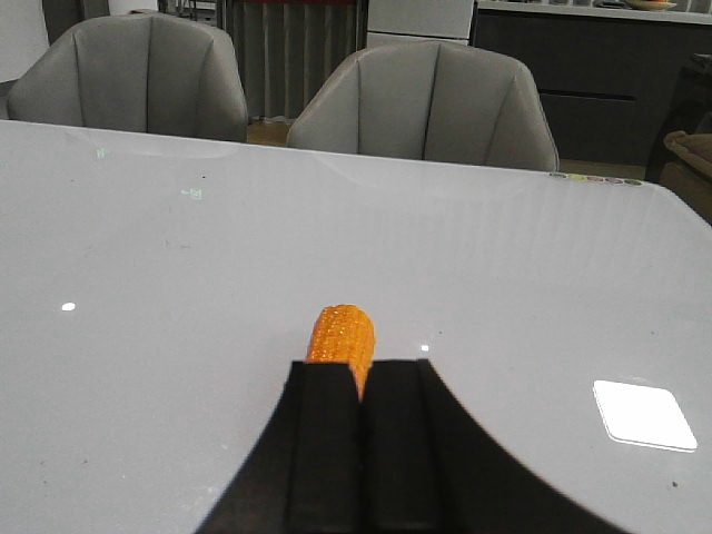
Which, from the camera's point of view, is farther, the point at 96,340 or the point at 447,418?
the point at 96,340

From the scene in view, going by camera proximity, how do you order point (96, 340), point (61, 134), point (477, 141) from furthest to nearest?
point (477, 141) → point (61, 134) → point (96, 340)

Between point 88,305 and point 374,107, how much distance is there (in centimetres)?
70.8

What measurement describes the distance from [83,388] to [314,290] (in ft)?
0.668

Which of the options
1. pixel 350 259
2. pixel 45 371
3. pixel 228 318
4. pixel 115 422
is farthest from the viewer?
pixel 350 259

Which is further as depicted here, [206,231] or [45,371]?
[206,231]

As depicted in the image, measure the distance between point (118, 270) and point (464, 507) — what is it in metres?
0.496

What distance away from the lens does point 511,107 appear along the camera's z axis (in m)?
0.982

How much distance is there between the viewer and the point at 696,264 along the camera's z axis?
60.4 centimetres

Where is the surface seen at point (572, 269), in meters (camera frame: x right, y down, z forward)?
(0.228, 0.016, 0.570)

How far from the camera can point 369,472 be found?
82 mm

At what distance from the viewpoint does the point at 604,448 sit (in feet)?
1.143

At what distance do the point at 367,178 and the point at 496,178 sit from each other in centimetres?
20.0

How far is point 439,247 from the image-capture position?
60.0 centimetres

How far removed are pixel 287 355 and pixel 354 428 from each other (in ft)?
1.080

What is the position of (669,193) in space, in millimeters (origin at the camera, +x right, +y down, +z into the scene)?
(468, -90, 817)

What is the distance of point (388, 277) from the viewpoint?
1.741 feet

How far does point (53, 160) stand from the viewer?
30.43 inches

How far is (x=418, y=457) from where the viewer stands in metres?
0.085

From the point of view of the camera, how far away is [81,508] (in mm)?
288

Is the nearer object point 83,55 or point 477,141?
point 477,141

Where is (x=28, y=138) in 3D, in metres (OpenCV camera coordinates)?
(-0.505, -0.180, 0.861)

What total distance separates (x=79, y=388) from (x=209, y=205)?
13.14 inches
